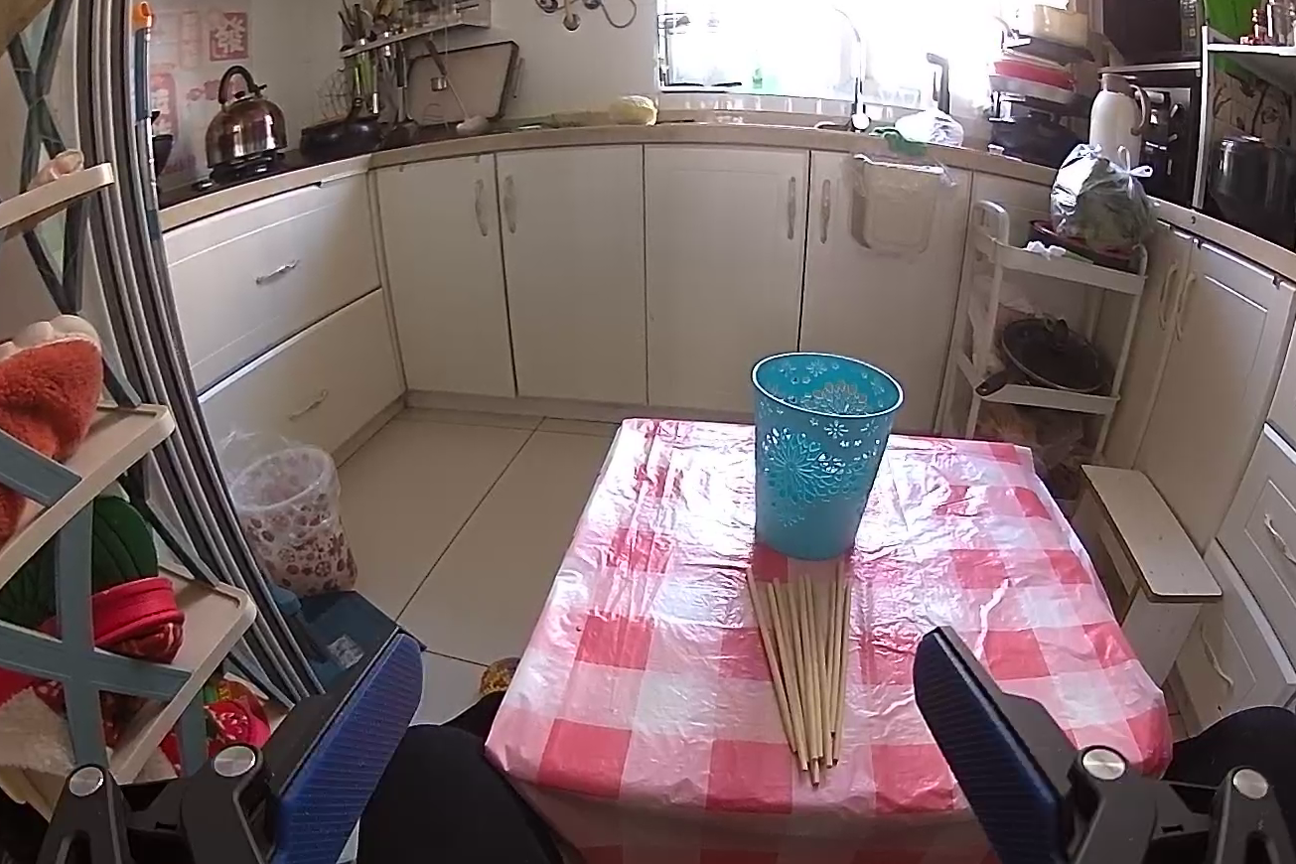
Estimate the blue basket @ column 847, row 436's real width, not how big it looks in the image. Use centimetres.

11.0

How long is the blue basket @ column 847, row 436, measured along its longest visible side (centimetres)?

19.3

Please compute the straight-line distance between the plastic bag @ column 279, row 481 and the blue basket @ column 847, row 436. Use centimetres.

105.3

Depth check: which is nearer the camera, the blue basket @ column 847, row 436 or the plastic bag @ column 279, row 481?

blue basket

